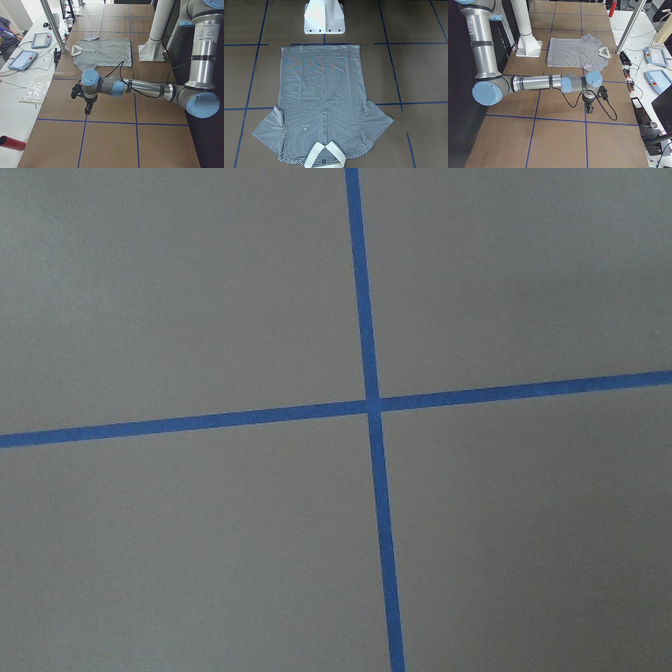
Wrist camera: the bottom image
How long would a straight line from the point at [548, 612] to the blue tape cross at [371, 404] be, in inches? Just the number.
7.6

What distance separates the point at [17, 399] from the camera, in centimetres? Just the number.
39.3

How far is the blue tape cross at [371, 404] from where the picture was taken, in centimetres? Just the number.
38.1

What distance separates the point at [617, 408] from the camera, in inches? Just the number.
14.7

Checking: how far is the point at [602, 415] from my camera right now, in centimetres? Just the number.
37.3

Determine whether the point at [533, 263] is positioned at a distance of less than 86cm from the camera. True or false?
true

